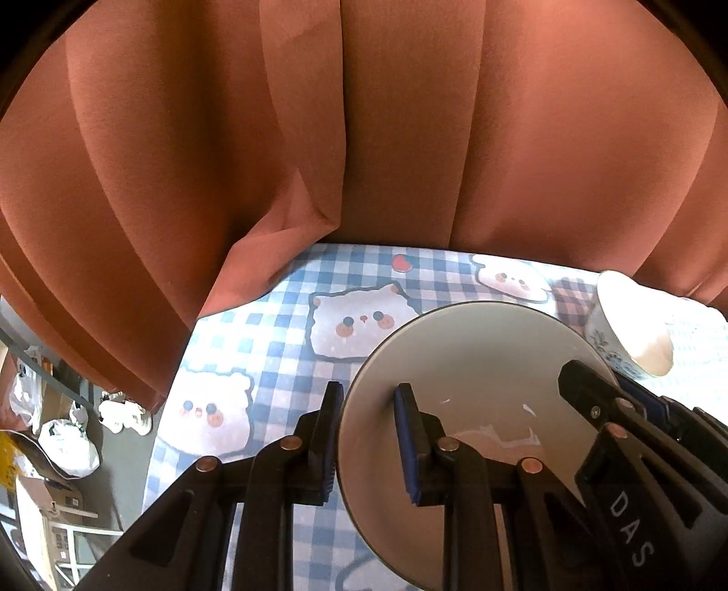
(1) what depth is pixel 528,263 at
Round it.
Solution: 30 centimeters
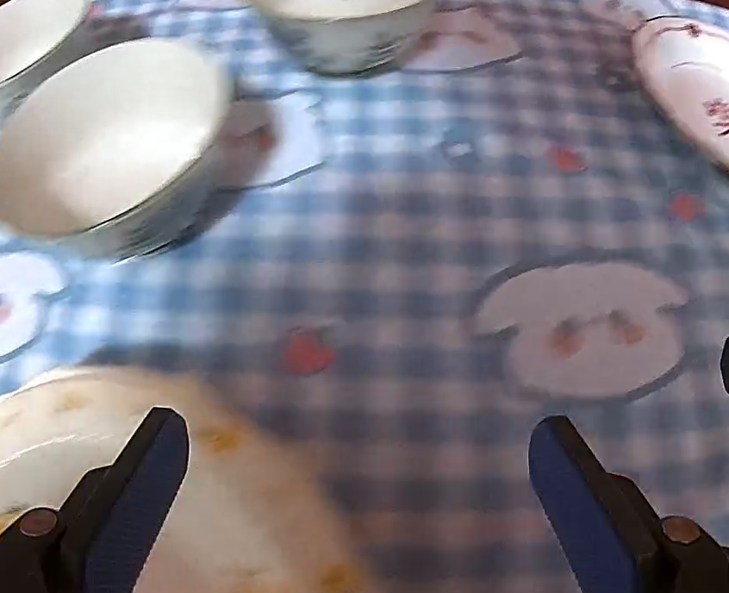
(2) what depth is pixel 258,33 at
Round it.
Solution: 35 centimeters
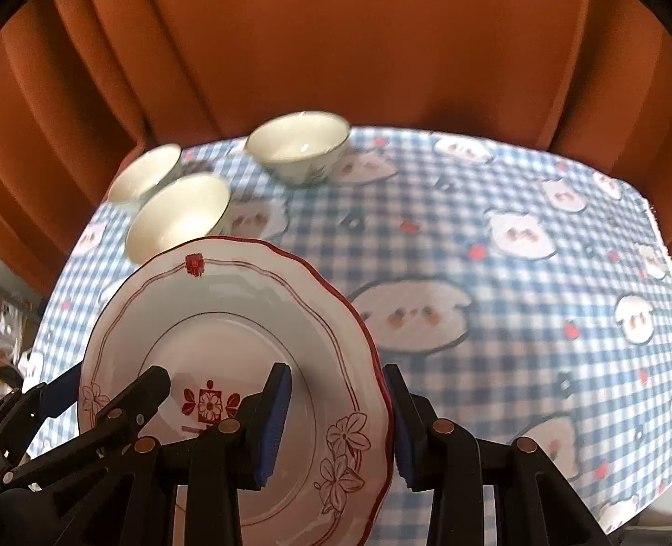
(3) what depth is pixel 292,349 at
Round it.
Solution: 12 centimeters
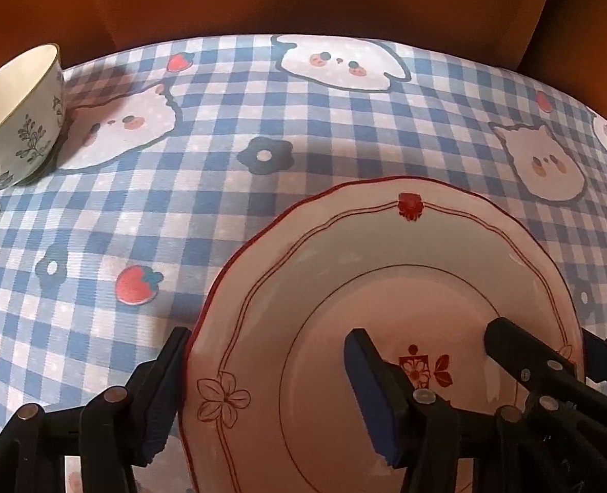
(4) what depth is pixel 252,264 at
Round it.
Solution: 12 centimeters
